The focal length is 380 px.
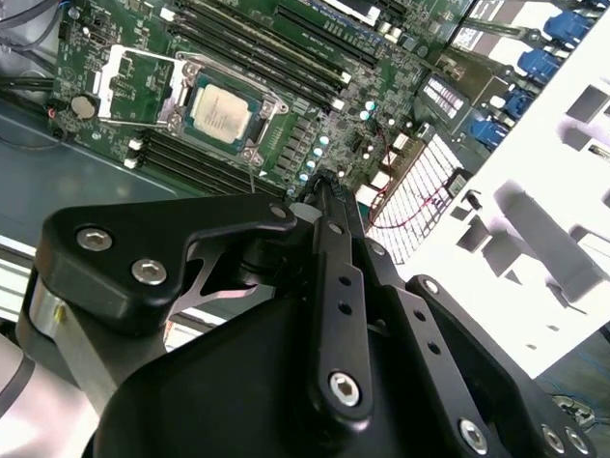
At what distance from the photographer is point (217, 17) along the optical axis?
11.67 inches

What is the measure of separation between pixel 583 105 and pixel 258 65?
0.271 metres

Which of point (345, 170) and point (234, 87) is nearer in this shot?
point (234, 87)

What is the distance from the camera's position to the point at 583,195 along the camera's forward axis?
1.258ft

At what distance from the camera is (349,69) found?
31.6cm

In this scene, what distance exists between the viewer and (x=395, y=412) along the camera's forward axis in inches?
2.92

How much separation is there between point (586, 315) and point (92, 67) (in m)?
0.611

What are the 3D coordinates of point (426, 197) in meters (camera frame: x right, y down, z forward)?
(0.082, -0.021, 0.260)

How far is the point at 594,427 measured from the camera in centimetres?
191.7

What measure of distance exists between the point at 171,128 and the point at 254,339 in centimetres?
31.4

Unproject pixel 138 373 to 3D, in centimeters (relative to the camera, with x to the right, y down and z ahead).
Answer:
(-2.7, 2.3, 6.1)

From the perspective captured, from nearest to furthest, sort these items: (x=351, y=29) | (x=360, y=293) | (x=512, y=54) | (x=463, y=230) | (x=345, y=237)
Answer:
1. (x=360, y=293)
2. (x=345, y=237)
3. (x=463, y=230)
4. (x=351, y=29)
5. (x=512, y=54)

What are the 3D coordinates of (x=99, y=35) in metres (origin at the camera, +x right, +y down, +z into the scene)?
(-0.168, -0.159, 0.309)

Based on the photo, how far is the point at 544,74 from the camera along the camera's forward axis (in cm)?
19.3

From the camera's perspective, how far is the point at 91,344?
68 millimetres

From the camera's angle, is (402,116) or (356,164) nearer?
(402,116)

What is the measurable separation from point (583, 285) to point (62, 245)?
0.328 m

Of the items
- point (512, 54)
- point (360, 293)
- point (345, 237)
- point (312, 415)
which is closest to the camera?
point (312, 415)

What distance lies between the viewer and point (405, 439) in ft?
0.229

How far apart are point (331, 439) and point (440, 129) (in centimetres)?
28.0

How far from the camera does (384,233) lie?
0.994 ft

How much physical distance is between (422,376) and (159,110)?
33.5cm

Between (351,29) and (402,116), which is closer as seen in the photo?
(351,29)
